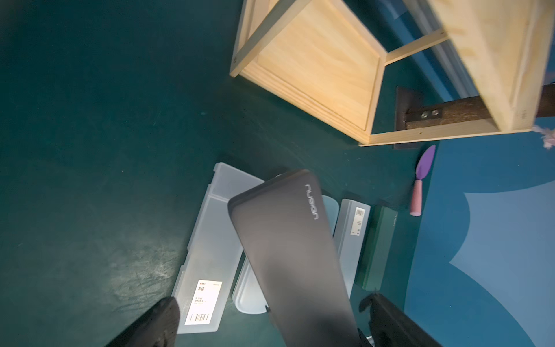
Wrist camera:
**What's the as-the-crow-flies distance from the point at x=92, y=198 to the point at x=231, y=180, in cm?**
14.6 cm.

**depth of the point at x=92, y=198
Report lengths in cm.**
20.3 cm.

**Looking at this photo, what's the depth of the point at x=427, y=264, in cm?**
62.2 cm.

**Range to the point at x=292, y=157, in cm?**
33.2 cm.

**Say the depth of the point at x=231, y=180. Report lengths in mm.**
259 mm.

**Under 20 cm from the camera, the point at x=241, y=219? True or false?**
True.

